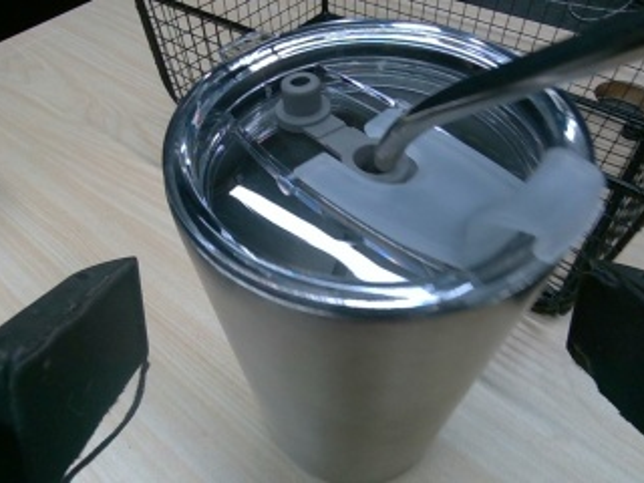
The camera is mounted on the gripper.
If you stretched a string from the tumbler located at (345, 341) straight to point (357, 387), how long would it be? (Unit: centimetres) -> roughly 2.3 cm
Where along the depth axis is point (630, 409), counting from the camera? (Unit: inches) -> roughly 2.9 in
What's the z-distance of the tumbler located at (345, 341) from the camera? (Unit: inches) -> roughly 3.5 in
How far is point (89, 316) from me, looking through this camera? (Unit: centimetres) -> roughly 6.8 cm
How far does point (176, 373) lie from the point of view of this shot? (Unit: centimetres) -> roughly 22.9 cm
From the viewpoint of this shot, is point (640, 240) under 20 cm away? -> no
